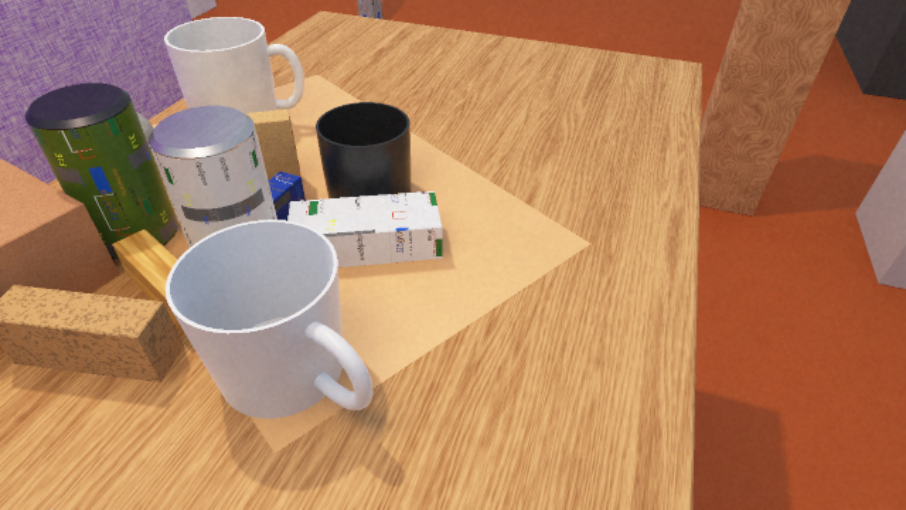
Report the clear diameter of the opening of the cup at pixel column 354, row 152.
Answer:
7.5 cm
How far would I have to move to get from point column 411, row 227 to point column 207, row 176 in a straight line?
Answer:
14.8 cm
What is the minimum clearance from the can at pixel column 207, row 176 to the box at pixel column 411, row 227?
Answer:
0.6 cm
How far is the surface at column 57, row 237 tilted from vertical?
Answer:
0 degrees
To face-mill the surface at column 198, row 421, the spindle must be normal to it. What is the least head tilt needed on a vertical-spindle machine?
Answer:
0 degrees
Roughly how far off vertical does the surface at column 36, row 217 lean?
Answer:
89 degrees
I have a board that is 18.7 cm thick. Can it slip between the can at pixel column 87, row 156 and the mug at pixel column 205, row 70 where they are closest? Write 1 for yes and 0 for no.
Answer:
0
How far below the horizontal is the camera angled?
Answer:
41 degrees
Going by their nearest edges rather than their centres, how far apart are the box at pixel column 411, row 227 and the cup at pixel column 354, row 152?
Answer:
1.2 cm
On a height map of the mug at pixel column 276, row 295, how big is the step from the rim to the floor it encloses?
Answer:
8.0 cm
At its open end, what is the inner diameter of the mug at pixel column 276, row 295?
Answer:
8.9 cm
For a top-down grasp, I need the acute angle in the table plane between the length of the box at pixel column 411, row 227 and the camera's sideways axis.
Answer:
8 degrees
